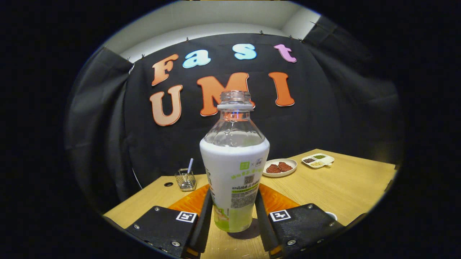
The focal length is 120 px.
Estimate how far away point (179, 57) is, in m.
0.69
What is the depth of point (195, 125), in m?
0.68
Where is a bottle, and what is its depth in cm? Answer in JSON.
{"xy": [234, 172], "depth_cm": 8.2}
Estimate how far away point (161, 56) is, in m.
0.71
